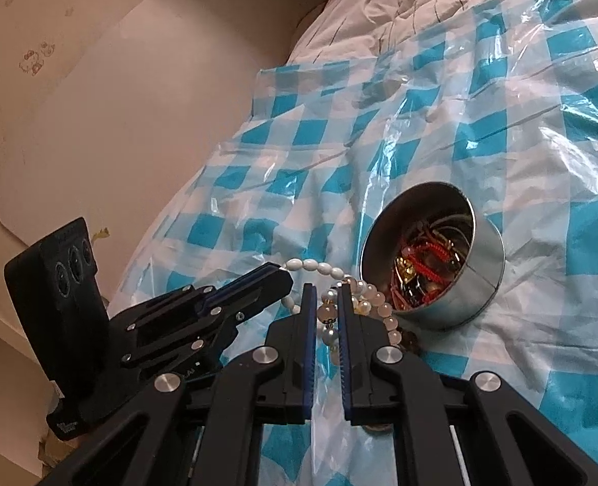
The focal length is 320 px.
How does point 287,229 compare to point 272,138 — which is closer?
point 287,229

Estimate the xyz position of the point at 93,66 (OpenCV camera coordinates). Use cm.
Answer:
(-61.9, -49.3, 66.8)

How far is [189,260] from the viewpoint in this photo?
480mm

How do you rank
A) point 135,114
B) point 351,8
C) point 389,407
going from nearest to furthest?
point 389,407 → point 351,8 → point 135,114

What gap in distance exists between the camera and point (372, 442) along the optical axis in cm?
18.1

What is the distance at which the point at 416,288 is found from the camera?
0.708ft

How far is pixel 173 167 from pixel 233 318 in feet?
2.457

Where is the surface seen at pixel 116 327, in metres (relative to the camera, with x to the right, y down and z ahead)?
(-0.124, 0.059, 0.183)

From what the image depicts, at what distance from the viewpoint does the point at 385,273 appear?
0.775ft

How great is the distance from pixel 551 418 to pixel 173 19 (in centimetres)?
115.8

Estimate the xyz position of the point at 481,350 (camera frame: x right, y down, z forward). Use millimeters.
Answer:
(110, 69, 163)

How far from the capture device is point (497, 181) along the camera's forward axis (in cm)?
20.6

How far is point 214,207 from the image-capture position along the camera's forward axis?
514 millimetres

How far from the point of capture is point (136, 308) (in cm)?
20.6

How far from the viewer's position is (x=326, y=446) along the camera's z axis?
0.199 meters

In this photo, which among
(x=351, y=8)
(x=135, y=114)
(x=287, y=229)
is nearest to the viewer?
(x=287, y=229)

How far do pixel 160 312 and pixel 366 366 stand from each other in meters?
0.158

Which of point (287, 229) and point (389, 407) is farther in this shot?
point (287, 229)

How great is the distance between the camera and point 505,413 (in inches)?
1.96

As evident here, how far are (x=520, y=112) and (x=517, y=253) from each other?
134mm

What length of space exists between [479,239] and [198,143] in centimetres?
82.1

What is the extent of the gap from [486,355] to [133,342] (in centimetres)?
21.1

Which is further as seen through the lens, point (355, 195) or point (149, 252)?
point (149, 252)
